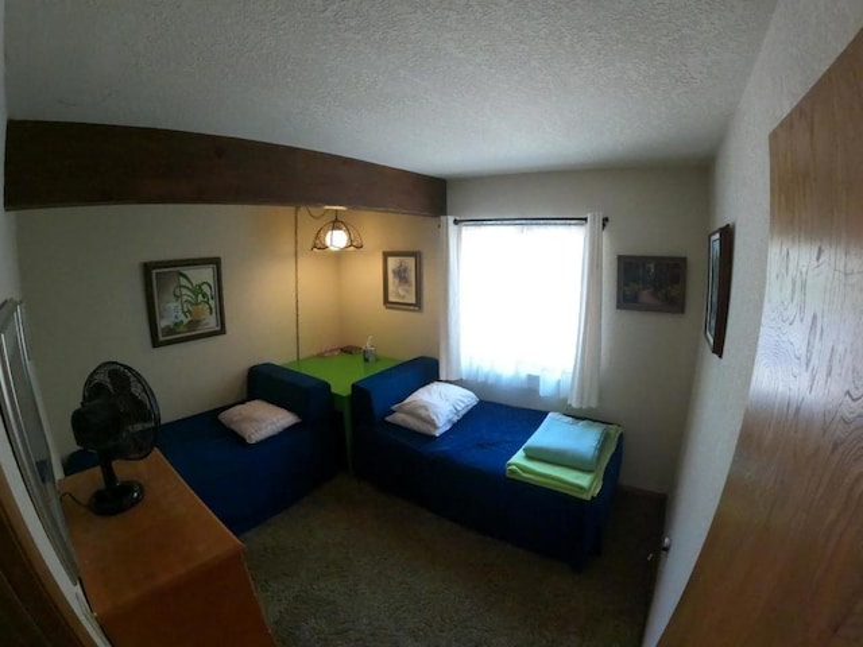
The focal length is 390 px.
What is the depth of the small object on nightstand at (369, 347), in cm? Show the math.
Endpoints: (369, 335), (372, 362)
Physical size ≈ 26.8 cm
Size in the image = √((372 − 369)² + (362 − 335)²) = 27 px
Distance = focal length × physical size ÷ size in the image = 390 × 26.8 ÷ 27 = 387.1 cm
